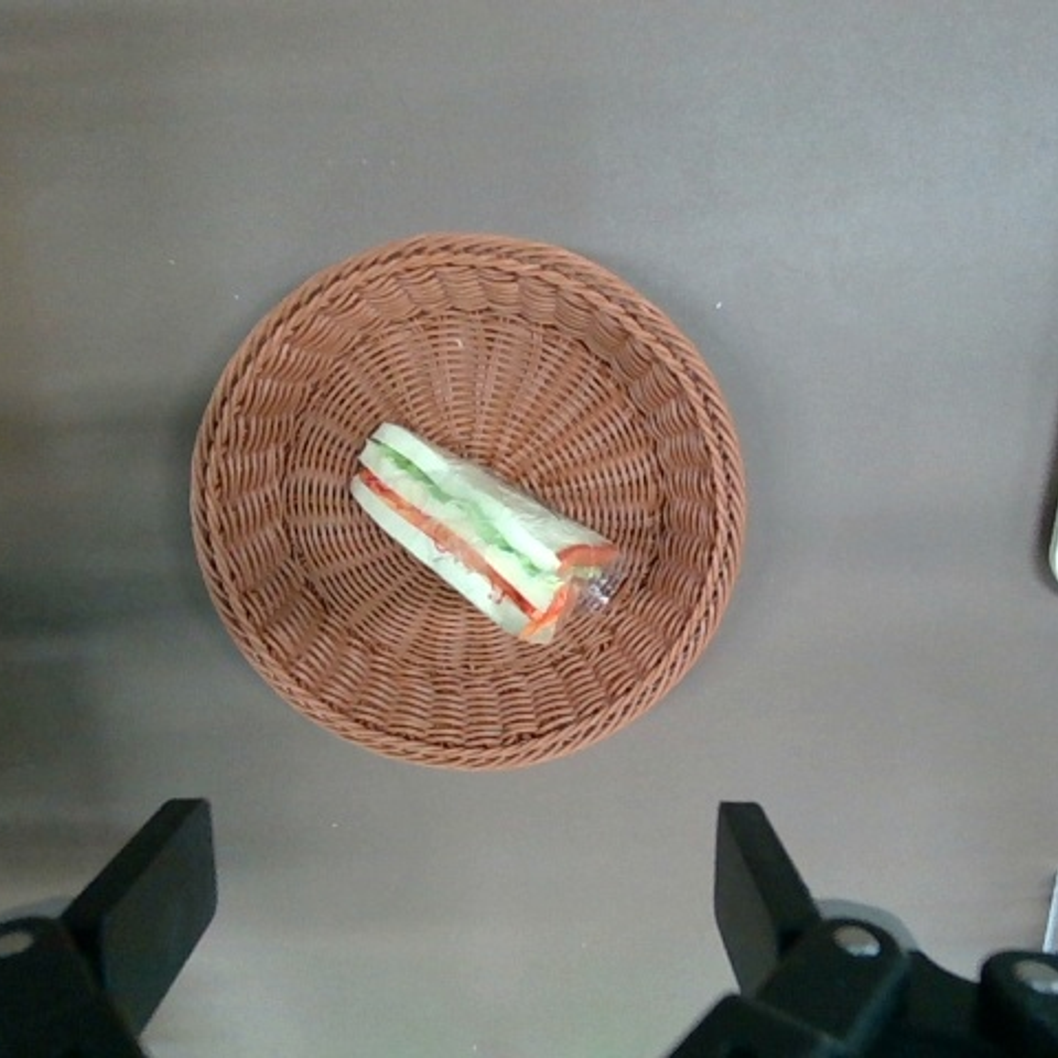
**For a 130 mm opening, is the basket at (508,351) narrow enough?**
no

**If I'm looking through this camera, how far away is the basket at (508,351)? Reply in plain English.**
The camera is separated from the basket at (508,351) by 0.467 m.

